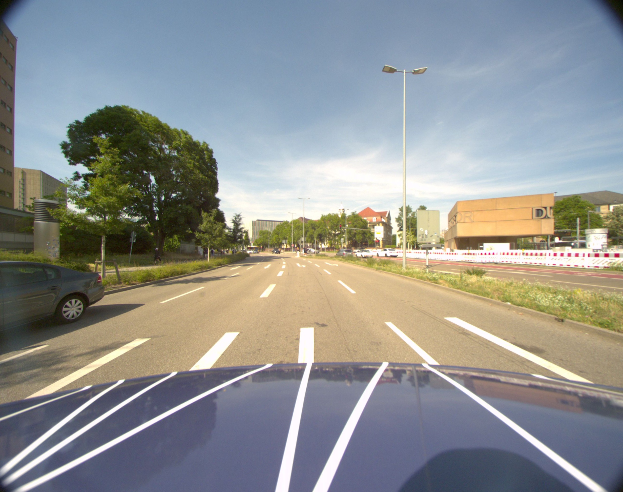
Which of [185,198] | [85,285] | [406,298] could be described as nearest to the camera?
[85,285]

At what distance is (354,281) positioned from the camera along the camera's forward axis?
11.0 m

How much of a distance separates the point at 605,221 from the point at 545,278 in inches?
4238

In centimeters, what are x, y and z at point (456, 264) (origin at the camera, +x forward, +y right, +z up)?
(2151, 1373, -176)

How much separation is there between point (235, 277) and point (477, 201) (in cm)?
3081

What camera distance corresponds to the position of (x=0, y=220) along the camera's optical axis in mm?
18117

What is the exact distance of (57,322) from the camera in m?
4.65

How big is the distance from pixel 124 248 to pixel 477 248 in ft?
171

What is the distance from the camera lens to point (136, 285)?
10.7 m

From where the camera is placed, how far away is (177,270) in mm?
14099

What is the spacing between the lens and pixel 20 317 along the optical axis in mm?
4062

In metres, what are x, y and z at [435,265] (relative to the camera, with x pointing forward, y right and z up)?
(20.51, 11.23, -1.80)

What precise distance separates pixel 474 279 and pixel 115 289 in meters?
15.0

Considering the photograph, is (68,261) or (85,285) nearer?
(85,285)

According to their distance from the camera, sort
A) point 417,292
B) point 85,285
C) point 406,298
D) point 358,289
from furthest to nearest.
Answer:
point 358,289 → point 417,292 → point 406,298 → point 85,285

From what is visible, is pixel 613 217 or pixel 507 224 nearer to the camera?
pixel 507 224

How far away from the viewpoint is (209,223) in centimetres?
2080

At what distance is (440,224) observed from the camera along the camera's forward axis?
446 inches

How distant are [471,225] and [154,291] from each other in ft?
111

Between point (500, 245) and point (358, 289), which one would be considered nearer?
point (358, 289)

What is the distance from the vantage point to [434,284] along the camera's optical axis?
8.90 meters

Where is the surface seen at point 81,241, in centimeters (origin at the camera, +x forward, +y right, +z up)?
(2730, -2819, 47)

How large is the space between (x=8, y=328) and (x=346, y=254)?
25738mm
